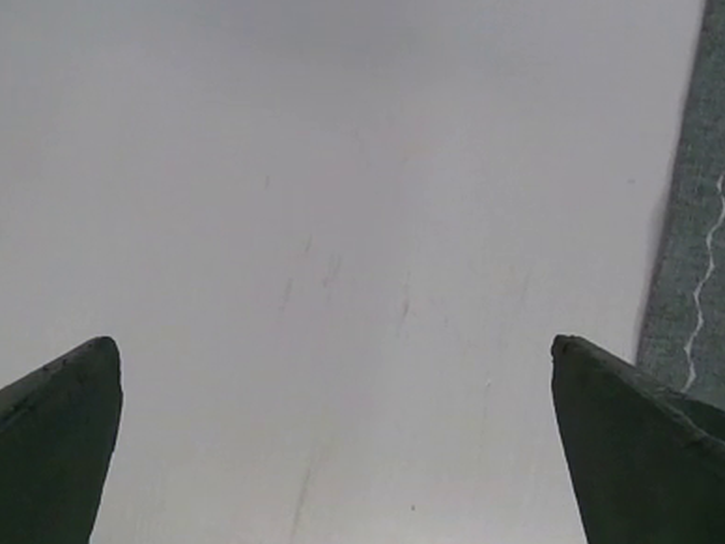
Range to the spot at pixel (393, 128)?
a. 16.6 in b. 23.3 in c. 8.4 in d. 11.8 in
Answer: d.
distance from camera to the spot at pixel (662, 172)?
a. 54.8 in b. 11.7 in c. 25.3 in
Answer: b.
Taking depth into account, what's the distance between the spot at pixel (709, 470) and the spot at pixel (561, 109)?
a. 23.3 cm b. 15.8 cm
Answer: a.
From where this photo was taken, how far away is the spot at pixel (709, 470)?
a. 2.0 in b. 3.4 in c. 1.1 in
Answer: b.
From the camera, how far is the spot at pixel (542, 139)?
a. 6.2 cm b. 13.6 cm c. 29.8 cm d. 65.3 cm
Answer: c.
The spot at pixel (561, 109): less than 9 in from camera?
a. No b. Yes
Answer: a.
